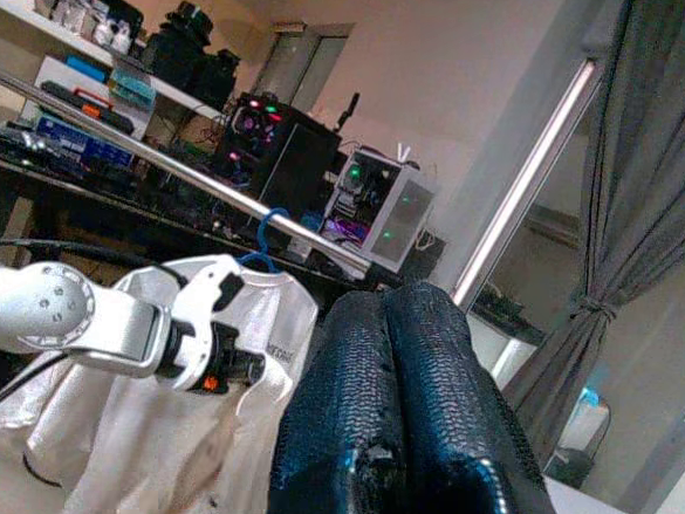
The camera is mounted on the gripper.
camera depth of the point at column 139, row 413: 67.0 centimeters
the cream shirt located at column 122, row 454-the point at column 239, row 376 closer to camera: The point at column 239, row 376
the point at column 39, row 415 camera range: 56.5 centimeters
